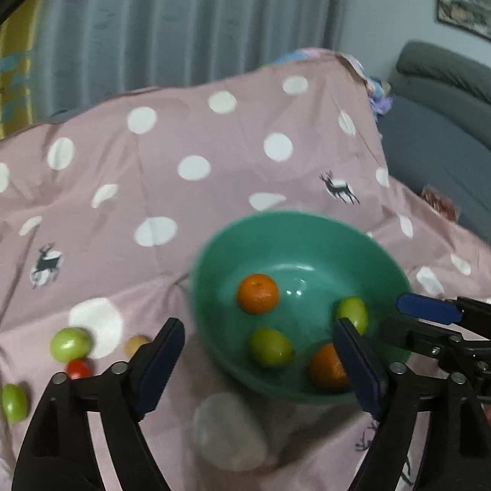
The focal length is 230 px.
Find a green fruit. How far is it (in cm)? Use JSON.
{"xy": [271, 348], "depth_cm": 19.0}
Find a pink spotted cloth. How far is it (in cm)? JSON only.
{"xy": [88, 219], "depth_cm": 33.7}
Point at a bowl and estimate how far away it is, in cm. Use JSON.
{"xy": [319, 261], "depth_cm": 29.0}
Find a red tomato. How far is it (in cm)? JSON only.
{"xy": [77, 369], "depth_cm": 15.2}
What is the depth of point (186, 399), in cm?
16.1
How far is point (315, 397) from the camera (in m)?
0.120
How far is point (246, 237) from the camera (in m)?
0.252
